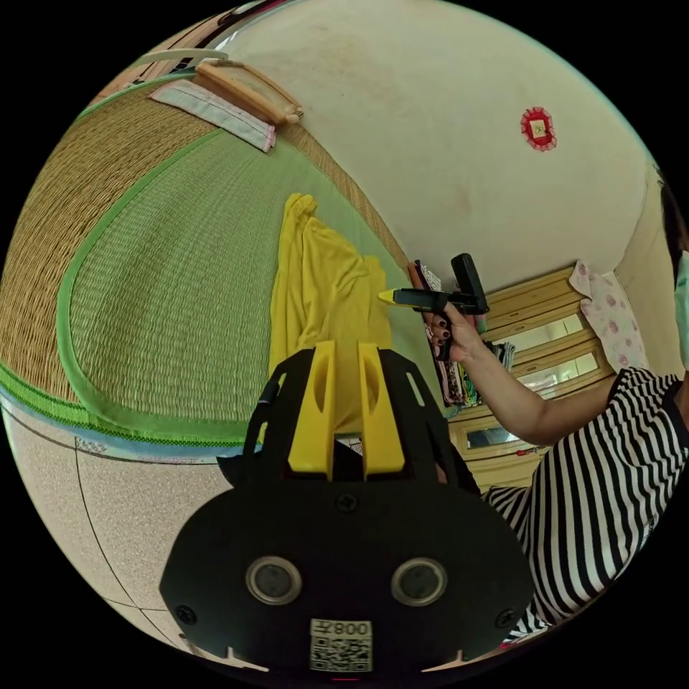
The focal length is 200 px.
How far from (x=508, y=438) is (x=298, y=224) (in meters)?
3.282

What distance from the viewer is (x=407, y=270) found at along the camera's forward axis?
1877 millimetres

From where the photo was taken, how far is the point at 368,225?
1.224 metres

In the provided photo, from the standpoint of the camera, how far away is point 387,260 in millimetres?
1313

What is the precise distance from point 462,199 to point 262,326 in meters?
2.055

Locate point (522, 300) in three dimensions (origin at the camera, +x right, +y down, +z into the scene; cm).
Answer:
(262.9, -74.2, 228.3)

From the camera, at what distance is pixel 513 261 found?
1984 mm

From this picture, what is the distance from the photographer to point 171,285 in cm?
23.7

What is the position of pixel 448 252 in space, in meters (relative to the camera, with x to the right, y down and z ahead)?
(1.172, -1.128, 2.012)

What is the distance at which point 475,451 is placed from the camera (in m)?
2.345

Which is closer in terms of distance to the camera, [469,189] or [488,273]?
[469,189]

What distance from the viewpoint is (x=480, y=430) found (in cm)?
239.7

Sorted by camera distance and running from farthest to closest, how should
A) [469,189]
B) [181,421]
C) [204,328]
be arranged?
[469,189] > [204,328] > [181,421]

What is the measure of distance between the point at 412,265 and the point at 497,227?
109.8cm

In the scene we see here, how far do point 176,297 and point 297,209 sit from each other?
48.7cm

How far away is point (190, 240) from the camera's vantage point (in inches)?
10.73

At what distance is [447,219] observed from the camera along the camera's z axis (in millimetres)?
1610

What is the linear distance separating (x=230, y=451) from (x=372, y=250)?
115.1 cm

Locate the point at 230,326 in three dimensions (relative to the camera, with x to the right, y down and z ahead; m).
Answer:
(-0.202, -0.042, 0.317)

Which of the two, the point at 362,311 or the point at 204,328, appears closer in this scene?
the point at 204,328

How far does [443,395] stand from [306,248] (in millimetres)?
1646

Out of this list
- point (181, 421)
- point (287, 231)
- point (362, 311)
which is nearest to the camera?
point (181, 421)

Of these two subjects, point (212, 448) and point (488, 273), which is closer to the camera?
point (212, 448)
